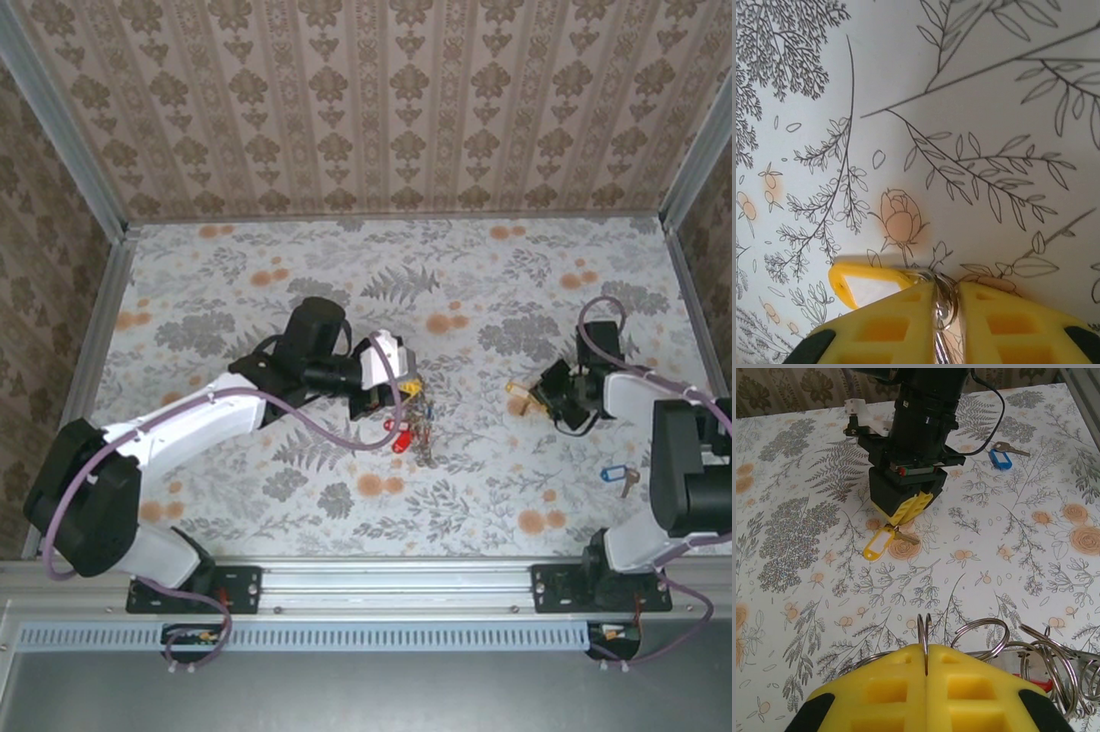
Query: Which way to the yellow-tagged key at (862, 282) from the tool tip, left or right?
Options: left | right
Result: left
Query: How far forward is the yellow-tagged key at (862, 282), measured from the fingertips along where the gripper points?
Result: 1.8 cm.
